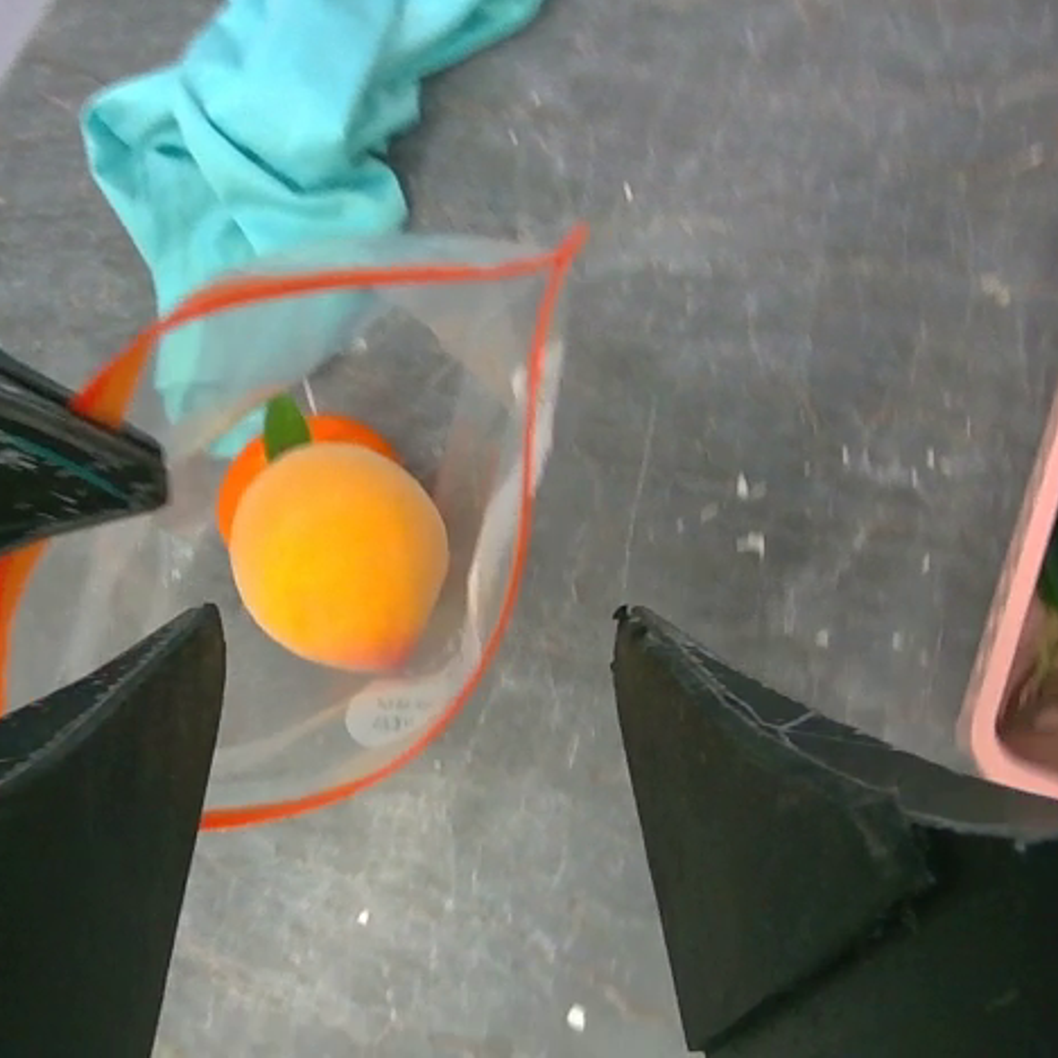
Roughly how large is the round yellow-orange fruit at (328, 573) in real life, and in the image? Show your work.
Physical span ≈ 7.7 cm
Opposite edges: (296, 655), (377, 453)
Span in pixels = sqrt((377 - 296)^2 + (655 - 453)^2) = 218 px
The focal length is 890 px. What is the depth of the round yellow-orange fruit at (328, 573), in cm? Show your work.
Distance = focal length * physical span / span in pixels = 890 * 7.7 / 218 = 31.4 cm
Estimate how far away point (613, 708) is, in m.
0.37
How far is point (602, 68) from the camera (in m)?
0.45
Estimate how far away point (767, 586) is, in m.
0.36
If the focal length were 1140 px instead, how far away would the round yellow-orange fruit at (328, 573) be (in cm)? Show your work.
Distance = focal length * physical span / span in pixels = 1140 * 7.7 / 218 = 40.3 cm
